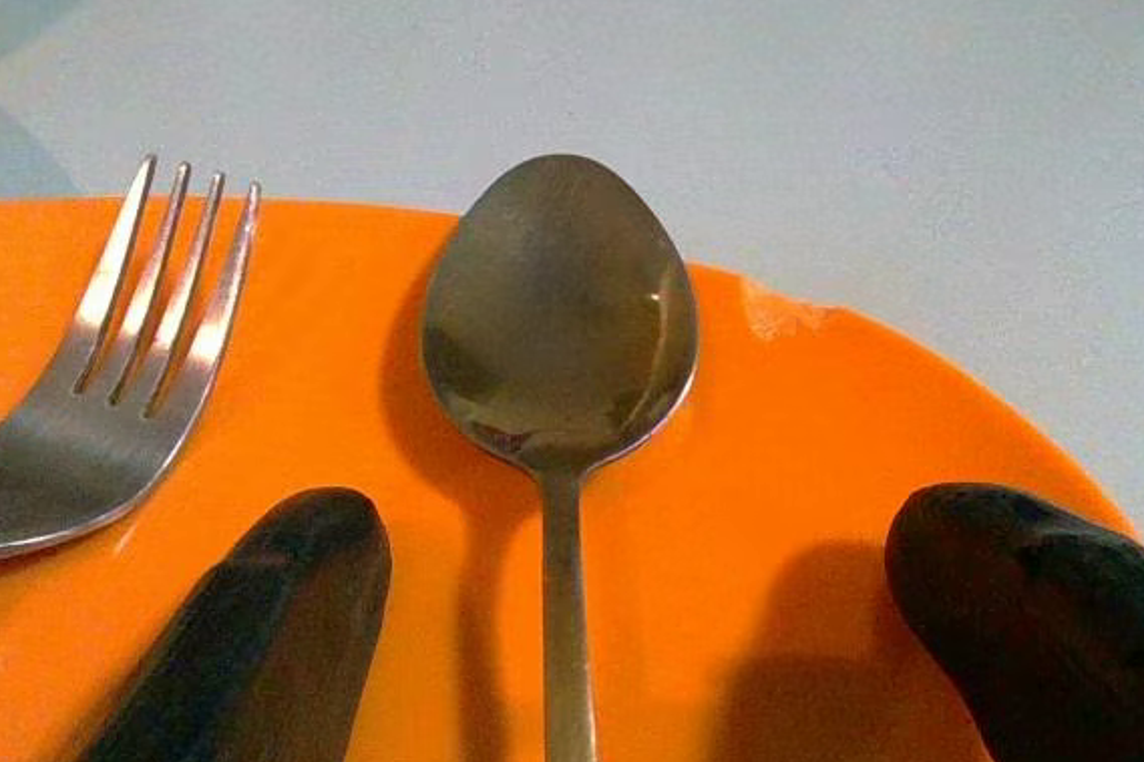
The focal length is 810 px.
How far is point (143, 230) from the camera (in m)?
0.13
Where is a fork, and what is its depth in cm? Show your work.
Pixel: (107, 417)
Edges: (58, 348), (189, 434)
Apparent span = √((189 - 58)² + (434 - 348)²) = 157 px
Physical span ≈ 2.3 cm
Distance = focal length · physical span / apparent span = 810 · 2.3 / 157 = 11.9 cm
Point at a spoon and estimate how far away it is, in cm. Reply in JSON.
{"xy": [561, 324], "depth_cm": 11.7}
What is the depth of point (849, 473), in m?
0.11
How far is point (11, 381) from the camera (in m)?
0.12
